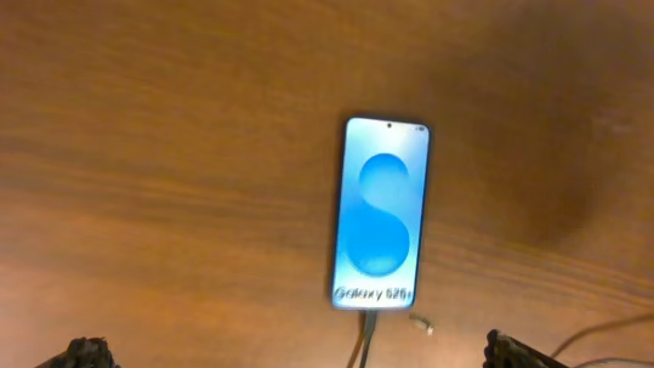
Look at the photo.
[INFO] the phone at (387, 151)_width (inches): 3
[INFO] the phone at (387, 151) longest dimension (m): 0.16
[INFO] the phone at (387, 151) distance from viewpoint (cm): 32
